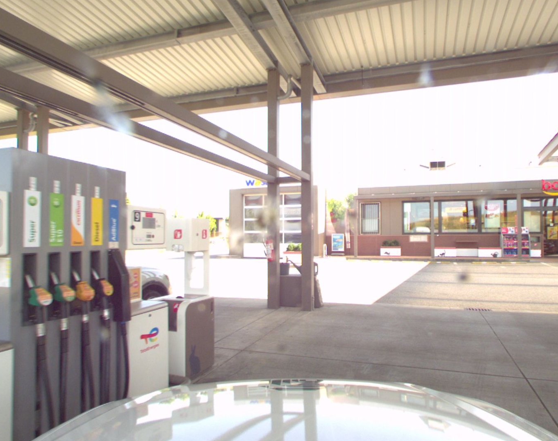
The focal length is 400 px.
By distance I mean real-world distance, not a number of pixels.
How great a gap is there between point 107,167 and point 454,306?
7.09m

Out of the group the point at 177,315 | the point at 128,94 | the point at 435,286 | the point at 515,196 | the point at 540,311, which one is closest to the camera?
the point at 128,94

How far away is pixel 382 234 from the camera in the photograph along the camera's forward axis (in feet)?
69.5

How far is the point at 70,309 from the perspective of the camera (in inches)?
102

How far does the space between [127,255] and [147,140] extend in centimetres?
169

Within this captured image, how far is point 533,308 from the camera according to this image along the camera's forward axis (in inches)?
296

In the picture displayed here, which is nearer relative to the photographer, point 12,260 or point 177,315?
point 12,260

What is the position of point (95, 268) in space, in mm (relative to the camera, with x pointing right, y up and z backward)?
(-1329, -341, -2897)

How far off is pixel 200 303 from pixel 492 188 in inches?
755

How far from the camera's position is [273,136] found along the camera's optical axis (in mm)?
7943

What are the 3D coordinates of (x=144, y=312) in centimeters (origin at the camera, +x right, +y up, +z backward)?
(-112, -75, -330)

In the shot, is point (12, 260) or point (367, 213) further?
point (367, 213)

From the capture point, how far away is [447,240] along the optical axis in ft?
65.8

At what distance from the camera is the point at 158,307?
3.48m

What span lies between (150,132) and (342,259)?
15591 millimetres

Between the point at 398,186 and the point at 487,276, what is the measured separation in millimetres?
8946

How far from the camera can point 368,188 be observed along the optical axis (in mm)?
21569

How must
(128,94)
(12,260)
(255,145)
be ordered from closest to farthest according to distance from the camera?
(12,260), (128,94), (255,145)

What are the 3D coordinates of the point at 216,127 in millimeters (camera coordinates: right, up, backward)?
(-666, 971, -4247)

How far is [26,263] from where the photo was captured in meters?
2.38

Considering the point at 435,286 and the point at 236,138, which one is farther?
the point at 435,286

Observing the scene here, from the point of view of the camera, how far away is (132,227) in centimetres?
326

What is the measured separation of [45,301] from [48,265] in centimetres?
25
